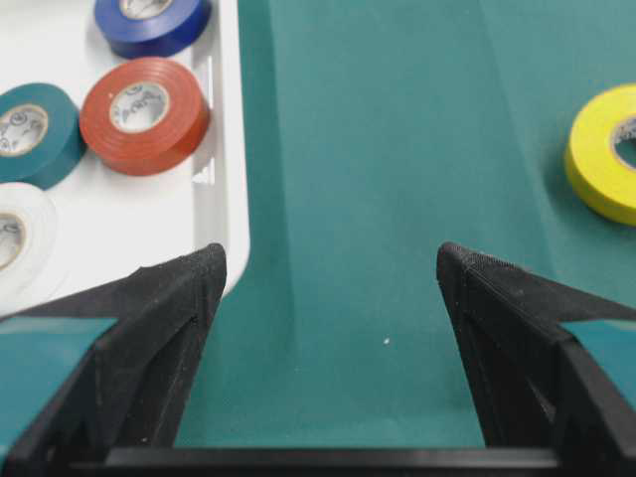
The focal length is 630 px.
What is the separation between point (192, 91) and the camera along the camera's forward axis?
372 mm

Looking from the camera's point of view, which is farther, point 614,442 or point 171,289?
point 171,289

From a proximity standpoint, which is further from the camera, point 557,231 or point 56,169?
point 56,169

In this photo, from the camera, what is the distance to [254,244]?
1.126ft

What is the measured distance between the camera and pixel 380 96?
0.37m

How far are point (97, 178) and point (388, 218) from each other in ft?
0.57

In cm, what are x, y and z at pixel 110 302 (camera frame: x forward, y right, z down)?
(11.5, -3.6, 1.2)

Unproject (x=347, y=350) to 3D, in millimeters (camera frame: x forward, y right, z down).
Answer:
(310, 19, 57)

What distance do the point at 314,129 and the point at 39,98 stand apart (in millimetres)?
170

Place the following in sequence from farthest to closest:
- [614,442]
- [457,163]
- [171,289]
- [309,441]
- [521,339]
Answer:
[457,163] → [309,441] → [171,289] → [521,339] → [614,442]

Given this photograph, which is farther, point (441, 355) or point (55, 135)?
point (55, 135)

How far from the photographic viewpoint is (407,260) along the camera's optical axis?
0.33 meters

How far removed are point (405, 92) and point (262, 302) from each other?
150 mm

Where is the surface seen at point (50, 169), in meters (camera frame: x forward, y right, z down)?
(0.369, -0.151, -0.038)

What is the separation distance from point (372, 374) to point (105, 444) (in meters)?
0.21

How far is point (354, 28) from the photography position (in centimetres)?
40.0

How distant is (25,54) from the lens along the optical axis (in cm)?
43.6

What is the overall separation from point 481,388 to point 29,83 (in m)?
0.36

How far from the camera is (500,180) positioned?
33.7 cm

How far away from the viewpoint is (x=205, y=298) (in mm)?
152

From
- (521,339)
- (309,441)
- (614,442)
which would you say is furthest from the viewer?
(309,441)

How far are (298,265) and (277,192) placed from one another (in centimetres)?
4.7

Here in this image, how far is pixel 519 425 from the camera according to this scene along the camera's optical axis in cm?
12.3
